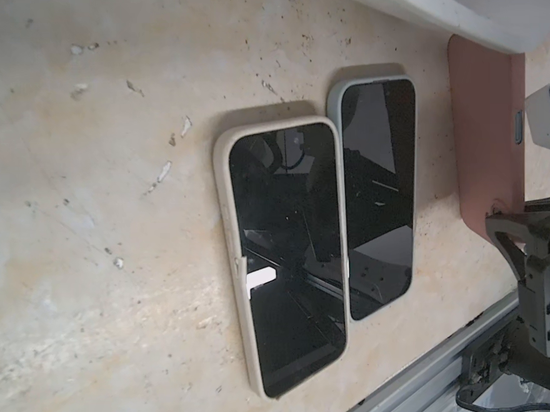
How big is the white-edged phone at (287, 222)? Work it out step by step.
Actual size ≈ 14.6 cm
Opposite edges: (272, 122), (311, 375)
Apparent size = √((311 - 272)² + (375 - 122)²) = 256 px
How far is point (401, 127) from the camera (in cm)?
27.5
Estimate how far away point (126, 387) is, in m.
0.20
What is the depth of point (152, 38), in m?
0.17
